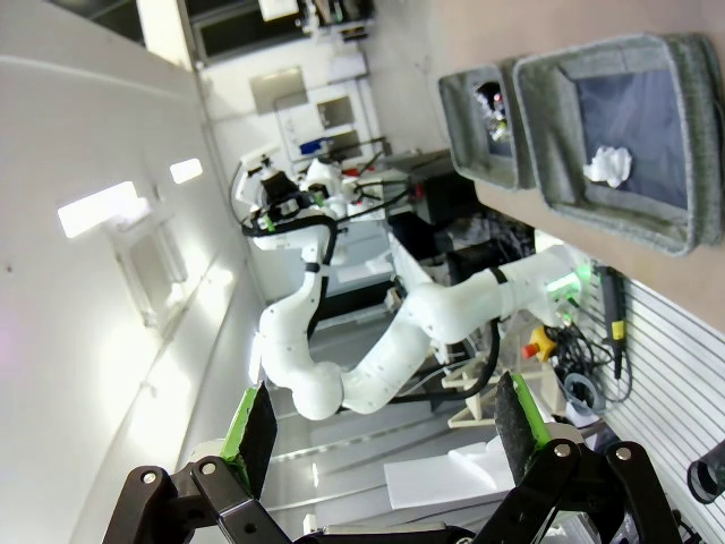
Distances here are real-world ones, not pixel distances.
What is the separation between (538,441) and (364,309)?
205.72 inches

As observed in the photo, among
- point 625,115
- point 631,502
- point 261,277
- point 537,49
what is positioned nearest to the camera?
point 631,502

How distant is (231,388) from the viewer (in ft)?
12.088

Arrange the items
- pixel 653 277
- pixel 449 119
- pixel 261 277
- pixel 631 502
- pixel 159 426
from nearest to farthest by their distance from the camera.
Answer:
pixel 631 502, pixel 653 277, pixel 449 119, pixel 159 426, pixel 261 277

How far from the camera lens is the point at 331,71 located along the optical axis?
17.057 feet

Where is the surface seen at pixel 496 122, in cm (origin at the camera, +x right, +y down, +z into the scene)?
(25.7, -30.2, 70.6)

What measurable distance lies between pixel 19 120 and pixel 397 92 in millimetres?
3700

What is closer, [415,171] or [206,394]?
[415,171]

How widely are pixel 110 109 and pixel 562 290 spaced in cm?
343.7

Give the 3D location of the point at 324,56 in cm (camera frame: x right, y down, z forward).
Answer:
(-47.7, -314.8, 511.9)

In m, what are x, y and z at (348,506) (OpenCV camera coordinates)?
(-0.091, 1.870, 3.172)

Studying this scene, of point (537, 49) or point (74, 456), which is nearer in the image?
point (537, 49)

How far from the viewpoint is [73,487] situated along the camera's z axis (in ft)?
4.598

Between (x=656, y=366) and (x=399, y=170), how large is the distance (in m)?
1.846

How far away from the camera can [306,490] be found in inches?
132.60

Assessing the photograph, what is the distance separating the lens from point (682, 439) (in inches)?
23.07

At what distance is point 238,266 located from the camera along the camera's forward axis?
5.103 metres

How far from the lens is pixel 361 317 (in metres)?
5.331

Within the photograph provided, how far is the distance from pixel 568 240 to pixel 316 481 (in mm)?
3420

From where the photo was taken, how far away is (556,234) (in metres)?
0.692

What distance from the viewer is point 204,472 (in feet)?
0.309

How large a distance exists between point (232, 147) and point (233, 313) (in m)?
2.499

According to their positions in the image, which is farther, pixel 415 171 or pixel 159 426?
pixel 159 426
